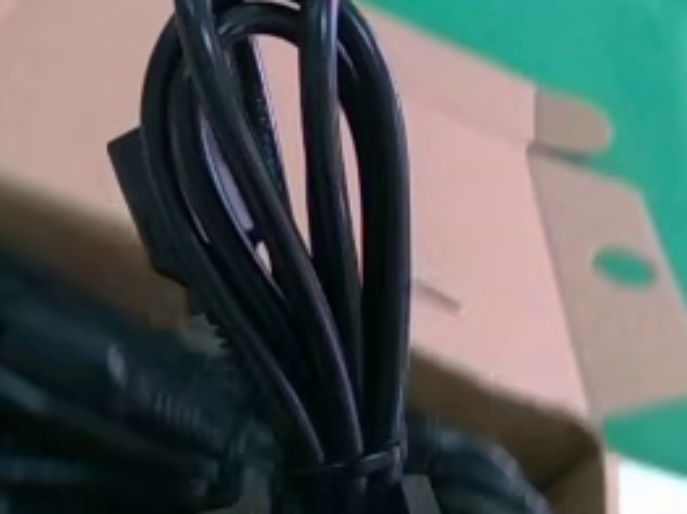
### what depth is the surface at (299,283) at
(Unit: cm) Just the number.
14.0

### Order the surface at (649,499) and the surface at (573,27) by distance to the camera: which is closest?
surface at (649,499)

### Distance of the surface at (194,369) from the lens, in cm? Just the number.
30.5

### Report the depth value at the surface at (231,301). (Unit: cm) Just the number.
14.3

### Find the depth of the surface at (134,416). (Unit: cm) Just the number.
27.6

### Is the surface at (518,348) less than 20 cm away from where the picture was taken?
No.

